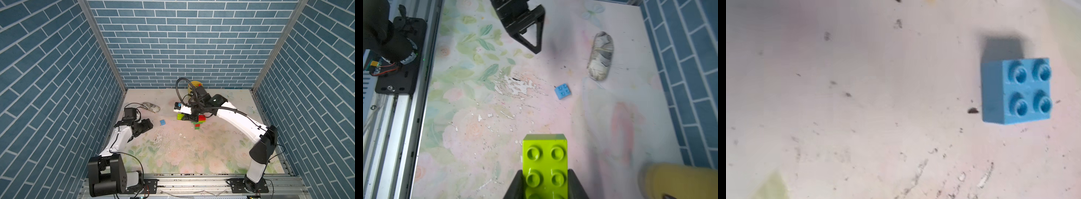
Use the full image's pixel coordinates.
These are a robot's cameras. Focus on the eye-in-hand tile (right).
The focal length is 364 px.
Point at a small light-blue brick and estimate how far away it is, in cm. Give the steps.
Location: (1016, 89)
Edge pixels: (981, 93), (1049, 90)
Span in pixels = √((1049 - 981)² + (93 - 90)²) = 68 px
Real span ≈ 3.8 cm
Distance = focal length · real span / span in pixels = 364 · 3.8 / 68 = 20.3 cm
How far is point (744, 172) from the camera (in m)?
0.164
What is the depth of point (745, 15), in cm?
16.1
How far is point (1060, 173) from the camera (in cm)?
23.4
